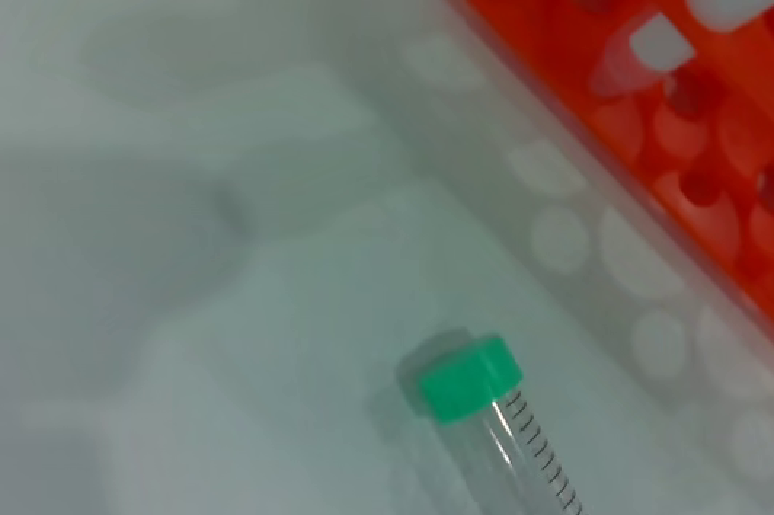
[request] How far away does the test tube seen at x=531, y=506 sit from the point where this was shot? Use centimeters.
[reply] That's 19.1 cm.
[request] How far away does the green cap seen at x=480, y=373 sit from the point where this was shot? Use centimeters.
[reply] That's 18.2 cm.
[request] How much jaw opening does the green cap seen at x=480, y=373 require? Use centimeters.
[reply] It measures about 1.3 cm.
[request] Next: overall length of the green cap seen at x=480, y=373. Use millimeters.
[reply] It comes to about 21 mm.
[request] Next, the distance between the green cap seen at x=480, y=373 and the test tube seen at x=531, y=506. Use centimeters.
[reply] Approximately 3.4 cm.
